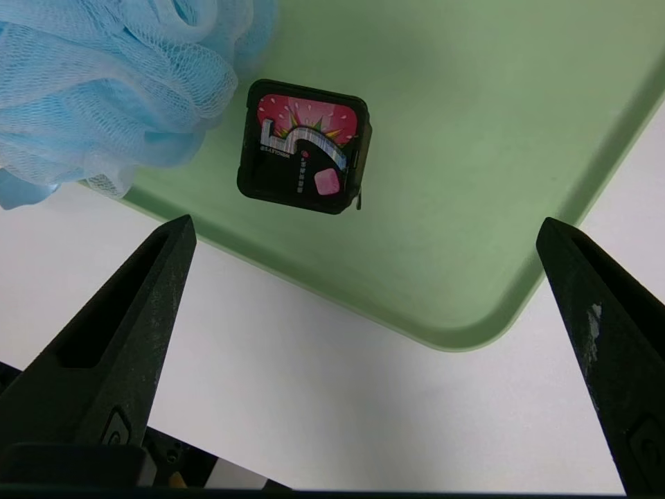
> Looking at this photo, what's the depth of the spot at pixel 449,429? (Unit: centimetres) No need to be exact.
28 cm from the camera.
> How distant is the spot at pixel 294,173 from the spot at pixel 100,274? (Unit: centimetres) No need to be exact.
Best guess: 17 cm.
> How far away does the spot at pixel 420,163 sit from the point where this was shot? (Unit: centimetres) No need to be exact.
It's roughly 24 cm from the lens.
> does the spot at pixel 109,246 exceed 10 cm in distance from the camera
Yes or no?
Yes
